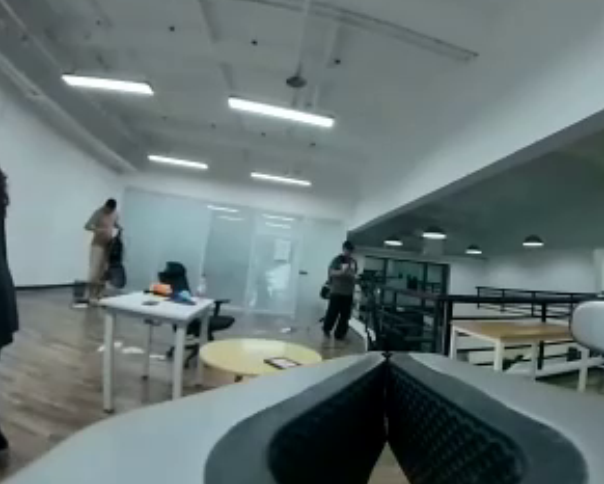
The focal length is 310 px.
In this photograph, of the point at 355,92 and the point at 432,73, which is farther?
the point at 355,92

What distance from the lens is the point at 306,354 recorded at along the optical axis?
5.678 feet

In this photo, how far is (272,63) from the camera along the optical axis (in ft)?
12.404

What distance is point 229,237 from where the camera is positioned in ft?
23.222

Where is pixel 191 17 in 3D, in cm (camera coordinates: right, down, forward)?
(-139.8, -249.6, 311.4)

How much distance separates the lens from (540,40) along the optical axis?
1593 mm

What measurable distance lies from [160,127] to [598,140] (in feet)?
27.505

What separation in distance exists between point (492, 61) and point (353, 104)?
8.149 feet

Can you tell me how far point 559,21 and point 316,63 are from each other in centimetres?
285.5

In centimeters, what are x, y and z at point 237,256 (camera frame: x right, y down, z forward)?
(-141.4, 32.6, 708.3)

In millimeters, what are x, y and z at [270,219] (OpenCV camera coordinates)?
(-698, -502, 7102)

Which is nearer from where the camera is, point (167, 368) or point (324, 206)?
point (167, 368)

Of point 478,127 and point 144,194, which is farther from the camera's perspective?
point 144,194

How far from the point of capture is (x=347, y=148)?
631.5 cm

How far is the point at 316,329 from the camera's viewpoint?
605.8 centimetres

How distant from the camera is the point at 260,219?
7.097m

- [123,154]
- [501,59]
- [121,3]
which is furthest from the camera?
[123,154]

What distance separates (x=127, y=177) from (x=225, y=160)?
232.5 centimetres

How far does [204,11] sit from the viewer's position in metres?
2.951

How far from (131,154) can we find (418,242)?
22.268 feet

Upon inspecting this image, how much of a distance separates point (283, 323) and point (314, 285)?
1.164m

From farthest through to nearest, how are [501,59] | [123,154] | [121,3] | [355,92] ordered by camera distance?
[123,154] > [355,92] > [121,3] > [501,59]

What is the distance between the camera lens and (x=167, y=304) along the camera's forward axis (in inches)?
95.24
